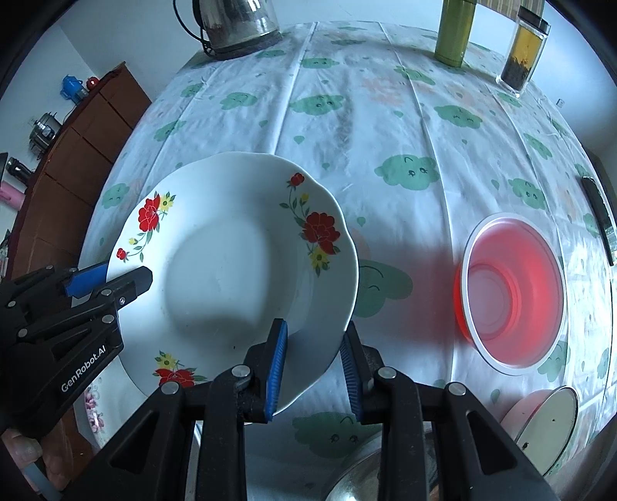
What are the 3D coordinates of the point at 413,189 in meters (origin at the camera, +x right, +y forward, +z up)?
(0.096, 0.197, 0.071)

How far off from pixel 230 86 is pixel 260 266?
34.3 centimetres

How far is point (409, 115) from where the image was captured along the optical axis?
0.744ft

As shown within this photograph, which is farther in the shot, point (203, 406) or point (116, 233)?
point (116, 233)

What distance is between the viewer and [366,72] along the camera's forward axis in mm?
263

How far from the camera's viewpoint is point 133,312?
0.137m

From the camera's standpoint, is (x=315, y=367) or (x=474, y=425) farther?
(x=315, y=367)

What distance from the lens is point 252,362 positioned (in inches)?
3.38

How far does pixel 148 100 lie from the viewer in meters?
1.487

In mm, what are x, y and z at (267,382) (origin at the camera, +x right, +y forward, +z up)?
(-15, 73, -40)

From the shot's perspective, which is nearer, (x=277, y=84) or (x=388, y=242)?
(x=388, y=242)

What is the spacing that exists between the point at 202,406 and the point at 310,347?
0.065 m

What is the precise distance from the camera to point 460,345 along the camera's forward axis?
15.5 cm

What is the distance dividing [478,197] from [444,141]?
0.077m

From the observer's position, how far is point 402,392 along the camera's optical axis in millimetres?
64

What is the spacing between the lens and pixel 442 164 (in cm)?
20.2

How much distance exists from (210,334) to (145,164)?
0.937ft
